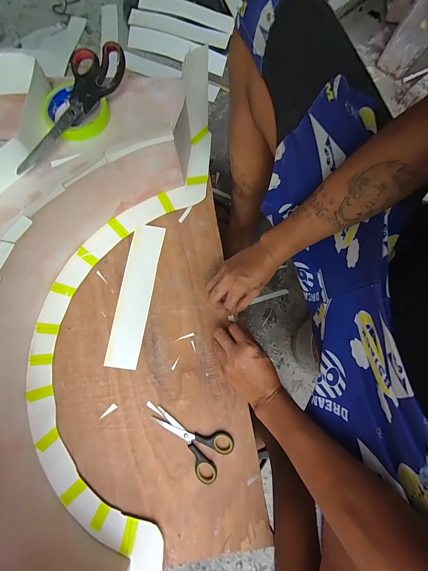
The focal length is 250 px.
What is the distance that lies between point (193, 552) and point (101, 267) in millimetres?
483

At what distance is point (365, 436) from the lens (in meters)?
0.304

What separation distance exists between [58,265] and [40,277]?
0.125 feet

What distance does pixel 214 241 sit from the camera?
19.36 inches

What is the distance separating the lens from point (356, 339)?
325 mm

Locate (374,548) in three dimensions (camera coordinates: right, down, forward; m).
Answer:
(0.141, 0.230, 0.219)

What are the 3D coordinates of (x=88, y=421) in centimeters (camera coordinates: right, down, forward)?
(-20.6, 22.4, 41.1)

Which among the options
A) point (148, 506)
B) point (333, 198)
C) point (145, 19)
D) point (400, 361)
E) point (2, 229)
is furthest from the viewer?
point (145, 19)

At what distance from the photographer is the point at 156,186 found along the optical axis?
0.474 meters

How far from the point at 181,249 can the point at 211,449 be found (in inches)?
13.84

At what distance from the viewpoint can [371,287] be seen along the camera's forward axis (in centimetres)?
30.2

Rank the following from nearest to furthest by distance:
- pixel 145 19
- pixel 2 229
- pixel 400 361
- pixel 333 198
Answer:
pixel 400 361, pixel 333 198, pixel 2 229, pixel 145 19

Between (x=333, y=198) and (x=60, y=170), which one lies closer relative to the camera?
(x=333, y=198)

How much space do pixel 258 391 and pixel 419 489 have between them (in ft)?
0.628

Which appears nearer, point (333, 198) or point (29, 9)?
point (333, 198)

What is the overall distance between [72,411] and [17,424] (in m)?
0.078

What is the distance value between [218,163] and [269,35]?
0.553 meters

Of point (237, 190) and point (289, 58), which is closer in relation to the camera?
point (289, 58)

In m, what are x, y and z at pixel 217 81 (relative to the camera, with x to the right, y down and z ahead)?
(0.013, -0.724, 0.888)

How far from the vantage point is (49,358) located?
1.414 ft

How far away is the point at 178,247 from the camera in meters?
0.488

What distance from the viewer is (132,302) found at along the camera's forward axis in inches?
18.03

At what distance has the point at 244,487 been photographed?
39.2cm
